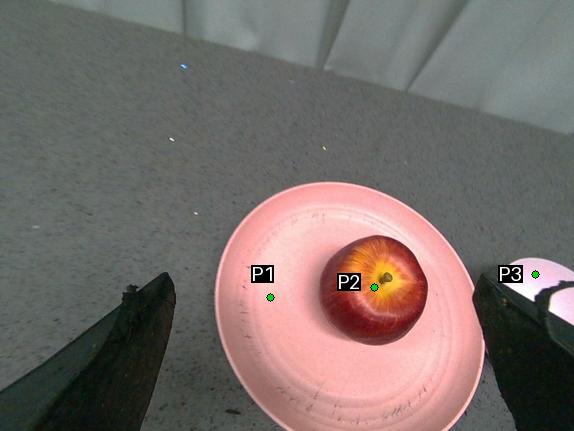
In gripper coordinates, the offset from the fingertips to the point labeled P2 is 0.051m to the right, 0.097m down and 0.112m forward.
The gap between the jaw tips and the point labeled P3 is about 0.325m.
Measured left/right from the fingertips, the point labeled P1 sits 0.023m to the left.
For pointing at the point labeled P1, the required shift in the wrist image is down.
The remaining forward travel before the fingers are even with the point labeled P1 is 0.150m.
